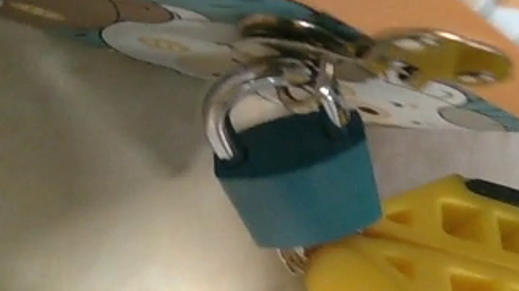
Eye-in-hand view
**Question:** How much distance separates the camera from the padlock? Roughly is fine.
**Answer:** That's 98 mm.

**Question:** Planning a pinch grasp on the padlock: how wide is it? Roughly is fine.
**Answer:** Probably around 25 mm.

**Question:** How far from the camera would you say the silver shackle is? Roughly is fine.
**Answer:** About 93 mm.

